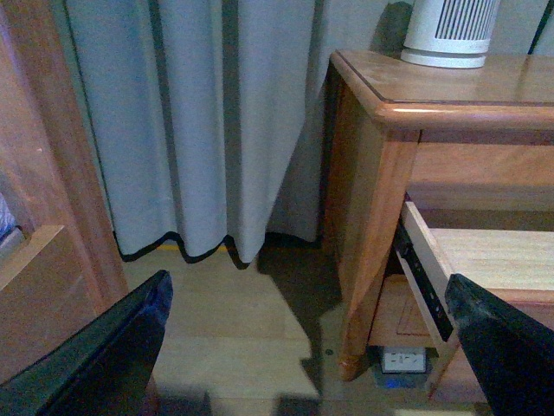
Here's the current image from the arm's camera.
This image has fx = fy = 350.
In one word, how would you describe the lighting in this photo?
Dim
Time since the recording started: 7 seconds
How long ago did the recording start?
7 seconds ago
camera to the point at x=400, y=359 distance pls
Around 61.5 centimetres
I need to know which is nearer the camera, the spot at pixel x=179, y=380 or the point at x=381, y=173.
The point at x=381, y=173
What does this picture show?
A blue-grey curtain hangs beside a wooden piece of furniture with an open drawer and a white cylindrical object on top, with dark gripper fingers at the lower edges.
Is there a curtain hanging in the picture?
Yes, a blue-grey one.
